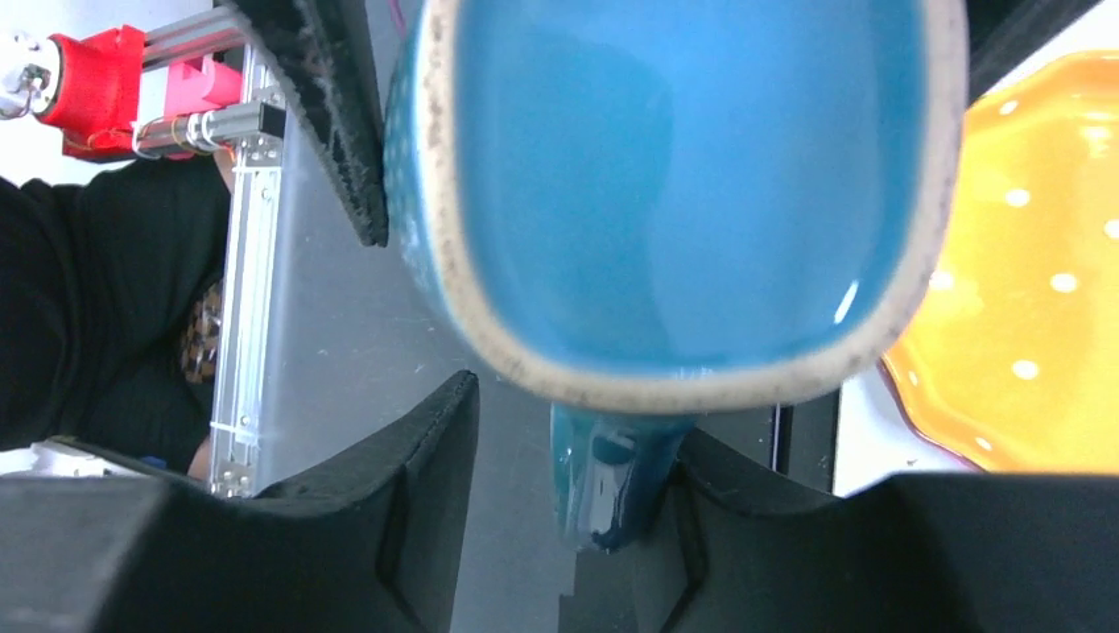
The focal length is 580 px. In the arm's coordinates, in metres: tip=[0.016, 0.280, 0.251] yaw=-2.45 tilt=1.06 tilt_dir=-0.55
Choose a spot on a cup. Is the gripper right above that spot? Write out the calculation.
Cup: at (669, 161)
Spot straight below the gripper: (744, 377)
Gap right in the picture ≈ 0.061 m (as if seen from straight overhead; perspective puts the point's pixel left of the landing spot)
Gap up in the picture ≈ 0.023 m
Picture right, in the arm's axes = (cos(yaw), sin(yaw)) = (cos(-2.45), sin(-2.45)) = (-0.770, -0.638)
Picture up, in the arm's axes = (-sin(yaw), cos(yaw)) = (0.638, -0.770)
Move = gap right * picture right + gap up * picture up = 0.061 * (-0.770, -0.638) + 0.023 * (0.638, -0.770) = (-0.032, -0.057) m
Target = tip + move = (0.016, 0.280) + (-0.032, -0.057) = (-0.016, 0.223) m
Length of the move = sqrt((-0.032)^2 + (-0.057)^2) = 0.065 m
Lined up (within 0.02 m)? 0.065 >= 0.02, so no
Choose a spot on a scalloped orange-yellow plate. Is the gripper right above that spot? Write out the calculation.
Scalloped orange-yellow plate: at (1004, 356)
Spot straight below the gripper: (744, 377)
Gap right in the picture ≈ 0.125 m
Gap up in the picture ≈ 0.010 m
Picture right, in the arm's axes = (cos(yaw), sin(yaw)) = (cos(-2.45), sin(-2.45)) = (-0.770, -0.638)
Picture up, in the arm's axes = (-sin(yaw), cos(yaw)) = (0.638, -0.770)
Move = gap right * picture right + gap up * picture up = 0.125 * (-0.770, -0.638) + 0.010 * (0.638, -0.770) = (-0.090, -0.087) m
Target = tip + move = (0.016, 0.280) + (-0.090, -0.087) = (-0.074, 0.193) m
Length of the move = sqrt((-0.090)^2 + (-0.087)^2) = 0.125 m
Lined up (within 0.02 m)? 0.125 >= 0.02, so no
